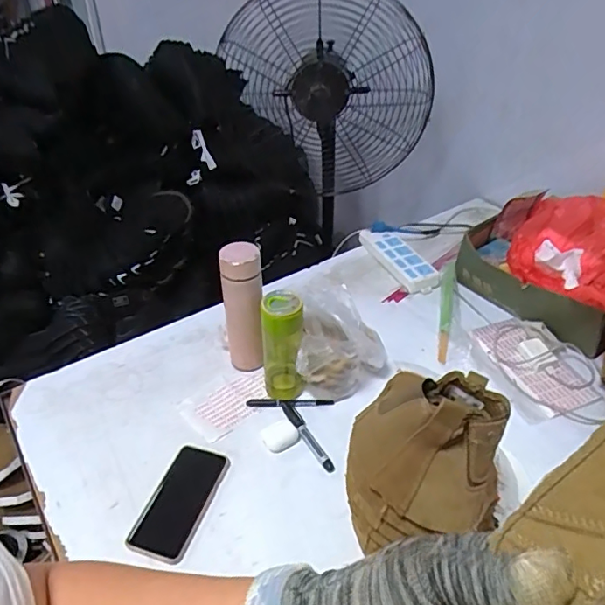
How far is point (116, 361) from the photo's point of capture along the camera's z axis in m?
0.982

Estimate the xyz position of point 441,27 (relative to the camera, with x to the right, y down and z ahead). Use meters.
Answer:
(0.346, -0.687, 1.317)

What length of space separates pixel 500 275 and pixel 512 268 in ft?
0.102

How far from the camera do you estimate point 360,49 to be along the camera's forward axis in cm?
135.4

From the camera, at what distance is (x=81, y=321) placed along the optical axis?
1.546 metres

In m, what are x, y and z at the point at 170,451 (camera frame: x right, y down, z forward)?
(-0.203, 0.229, 0.809)

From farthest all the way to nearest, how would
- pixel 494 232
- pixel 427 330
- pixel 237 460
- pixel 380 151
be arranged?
pixel 380 151
pixel 494 232
pixel 427 330
pixel 237 460

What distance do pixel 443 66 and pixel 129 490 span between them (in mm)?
1225

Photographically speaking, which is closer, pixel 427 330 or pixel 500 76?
pixel 427 330

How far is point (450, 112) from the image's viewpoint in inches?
56.01

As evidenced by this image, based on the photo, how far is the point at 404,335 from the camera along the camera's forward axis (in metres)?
1.056

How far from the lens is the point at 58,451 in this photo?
2.689 feet

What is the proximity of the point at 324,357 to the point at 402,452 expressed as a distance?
1.036 feet

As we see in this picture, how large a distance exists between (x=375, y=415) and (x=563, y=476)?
0.325 m

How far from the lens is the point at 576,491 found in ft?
0.785

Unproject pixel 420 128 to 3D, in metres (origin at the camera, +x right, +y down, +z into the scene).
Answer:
(0.328, -0.484, 1.470)

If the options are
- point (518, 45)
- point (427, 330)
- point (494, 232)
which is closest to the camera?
point (427, 330)

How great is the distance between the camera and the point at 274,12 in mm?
1277

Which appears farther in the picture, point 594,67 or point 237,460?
point 594,67

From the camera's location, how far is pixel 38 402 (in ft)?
2.985

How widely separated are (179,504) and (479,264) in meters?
0.731

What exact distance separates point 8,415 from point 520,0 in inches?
55.58

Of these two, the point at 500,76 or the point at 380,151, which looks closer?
the point at 500,76
